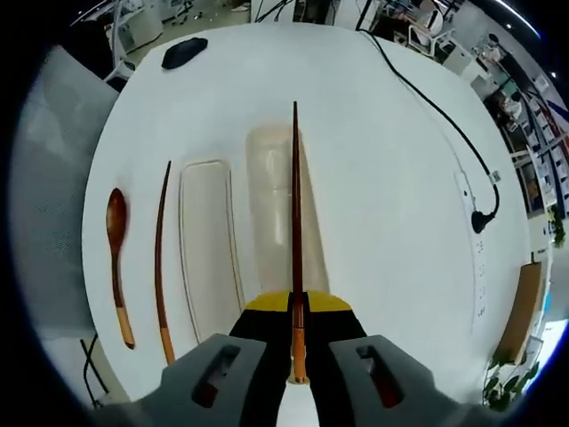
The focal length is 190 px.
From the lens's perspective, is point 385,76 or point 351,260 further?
point 385,76

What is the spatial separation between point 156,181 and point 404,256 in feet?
0.938

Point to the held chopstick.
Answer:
[297,231]

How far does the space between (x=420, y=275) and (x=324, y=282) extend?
0.411 feet

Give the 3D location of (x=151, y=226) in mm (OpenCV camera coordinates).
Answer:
(-148, 19, 153)

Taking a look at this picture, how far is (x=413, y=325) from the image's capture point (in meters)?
0.157

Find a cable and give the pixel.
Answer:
(440, 112)

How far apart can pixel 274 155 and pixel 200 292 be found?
14.8 cm

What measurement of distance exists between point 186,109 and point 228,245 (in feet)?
0.615

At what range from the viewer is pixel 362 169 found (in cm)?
19.7

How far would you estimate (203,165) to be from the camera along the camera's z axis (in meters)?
0.176

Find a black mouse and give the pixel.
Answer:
[184, 52]

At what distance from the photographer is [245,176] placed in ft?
0.584

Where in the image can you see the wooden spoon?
[116, 263]

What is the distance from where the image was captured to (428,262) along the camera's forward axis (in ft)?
0.585

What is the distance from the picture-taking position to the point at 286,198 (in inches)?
6.57

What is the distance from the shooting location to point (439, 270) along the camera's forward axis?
177 mm

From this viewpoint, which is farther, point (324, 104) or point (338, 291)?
point (324, 104)

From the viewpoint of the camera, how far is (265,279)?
154 mm

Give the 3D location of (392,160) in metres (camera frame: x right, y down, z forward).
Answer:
(0.122, -0.059, 0.207)
